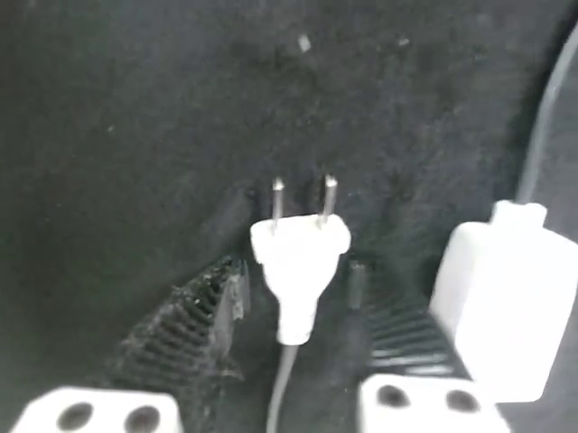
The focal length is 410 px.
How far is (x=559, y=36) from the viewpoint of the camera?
98 mm

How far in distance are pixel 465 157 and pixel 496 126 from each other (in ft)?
0.034

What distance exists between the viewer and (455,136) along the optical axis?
10.7 centimetres

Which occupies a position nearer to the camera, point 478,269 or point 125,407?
point 125,407

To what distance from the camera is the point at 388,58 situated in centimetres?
9.8

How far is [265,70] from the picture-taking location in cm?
9.7

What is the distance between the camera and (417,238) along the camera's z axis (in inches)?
4.61

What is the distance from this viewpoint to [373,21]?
0.310ft

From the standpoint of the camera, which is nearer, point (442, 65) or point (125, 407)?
point (125, 407)

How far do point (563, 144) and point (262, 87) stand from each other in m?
0.081

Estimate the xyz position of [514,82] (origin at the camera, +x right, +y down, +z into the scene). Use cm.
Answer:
(5.7, -3.2, 10.2)

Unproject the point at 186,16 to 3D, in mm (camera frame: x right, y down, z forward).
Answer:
(-22, -43, 92)

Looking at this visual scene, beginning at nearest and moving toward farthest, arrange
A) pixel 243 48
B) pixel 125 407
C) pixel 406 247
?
pixel 125 407, pixel 243 48, pixel 406 247

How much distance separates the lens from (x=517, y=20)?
0.097m

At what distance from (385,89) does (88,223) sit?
0.084 m

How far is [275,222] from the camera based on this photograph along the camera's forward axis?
11.1 cm

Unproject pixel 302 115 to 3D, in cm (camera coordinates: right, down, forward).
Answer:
(0.5, -2.4, 10.2)

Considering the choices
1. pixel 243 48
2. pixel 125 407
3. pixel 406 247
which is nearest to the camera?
pixel 125 407

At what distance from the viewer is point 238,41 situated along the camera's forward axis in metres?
0.095

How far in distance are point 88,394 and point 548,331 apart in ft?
0.364

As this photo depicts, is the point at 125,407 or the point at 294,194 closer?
the point at 125,407

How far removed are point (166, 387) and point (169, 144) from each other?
0.184 ft
